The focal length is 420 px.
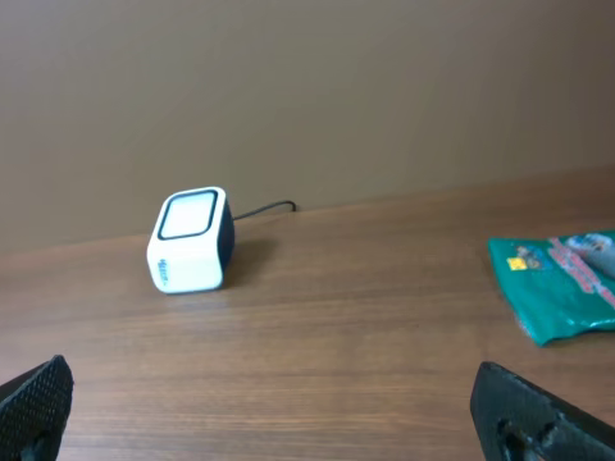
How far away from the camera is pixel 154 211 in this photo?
0.664 metres

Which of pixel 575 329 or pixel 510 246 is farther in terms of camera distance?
pixel 510 246

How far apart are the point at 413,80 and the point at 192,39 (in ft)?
0.957

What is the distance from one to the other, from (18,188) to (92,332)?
368 mm

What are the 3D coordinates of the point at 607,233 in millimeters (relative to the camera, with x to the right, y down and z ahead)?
(289, 3, 426)

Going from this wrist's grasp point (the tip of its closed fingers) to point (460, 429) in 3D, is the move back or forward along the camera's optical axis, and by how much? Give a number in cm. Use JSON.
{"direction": "forward", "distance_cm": 18.7}

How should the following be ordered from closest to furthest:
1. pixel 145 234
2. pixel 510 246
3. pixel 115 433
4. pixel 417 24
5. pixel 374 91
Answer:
pixel 115 433
pixel 510 246
pixel 417 24
pixel 374 91
pixel 145 234

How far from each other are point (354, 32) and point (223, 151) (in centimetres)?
23.9

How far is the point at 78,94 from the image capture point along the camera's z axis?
0.577m

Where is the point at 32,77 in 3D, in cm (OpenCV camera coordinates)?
(-40.2, -22.4, 57.0)

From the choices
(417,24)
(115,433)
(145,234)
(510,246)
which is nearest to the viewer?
(115,433)

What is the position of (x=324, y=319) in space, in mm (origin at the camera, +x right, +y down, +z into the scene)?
(16, 87, 409)

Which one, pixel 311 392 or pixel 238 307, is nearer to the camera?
pixel 311 392

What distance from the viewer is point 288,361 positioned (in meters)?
0.365

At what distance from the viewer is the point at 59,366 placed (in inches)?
3.42

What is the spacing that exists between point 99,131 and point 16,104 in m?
0.134

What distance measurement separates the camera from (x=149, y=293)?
0.512 meters

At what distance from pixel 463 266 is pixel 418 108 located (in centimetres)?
23.1

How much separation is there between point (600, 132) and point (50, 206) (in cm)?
82.4

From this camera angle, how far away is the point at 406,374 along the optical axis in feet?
1.083

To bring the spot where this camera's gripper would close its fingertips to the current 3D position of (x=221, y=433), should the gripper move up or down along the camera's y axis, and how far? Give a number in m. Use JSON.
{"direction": "down", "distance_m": 0.119}

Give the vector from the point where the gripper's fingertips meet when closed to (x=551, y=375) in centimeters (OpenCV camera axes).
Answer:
(18.0, 6.8, 21.3)

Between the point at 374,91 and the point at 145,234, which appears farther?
the point at 145,234

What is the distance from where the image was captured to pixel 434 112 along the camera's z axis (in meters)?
0.560

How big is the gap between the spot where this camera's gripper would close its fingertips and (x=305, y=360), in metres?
0.280

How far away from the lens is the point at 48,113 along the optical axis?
0.594 metres

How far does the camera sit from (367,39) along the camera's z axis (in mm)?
523
